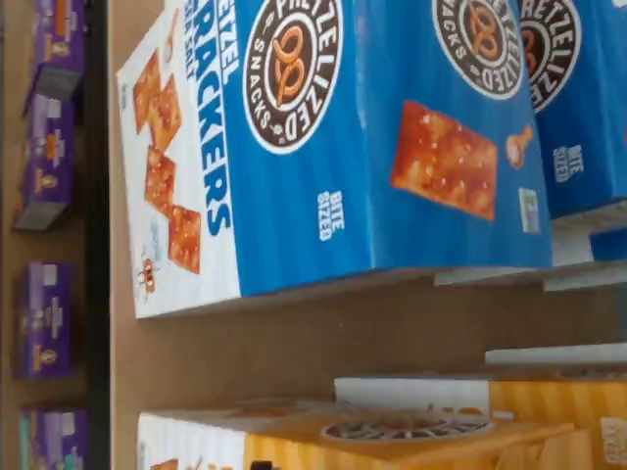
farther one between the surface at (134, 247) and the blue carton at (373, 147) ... The surface at (134, 247).
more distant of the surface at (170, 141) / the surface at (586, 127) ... The surface at (170, 141).
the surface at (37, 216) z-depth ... 32.2 inches.
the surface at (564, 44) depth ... 9.3 inches.
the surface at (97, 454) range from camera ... 13.1 inches.
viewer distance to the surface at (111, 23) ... 13.6 inches.
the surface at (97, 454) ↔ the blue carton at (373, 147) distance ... 10.6 inches.
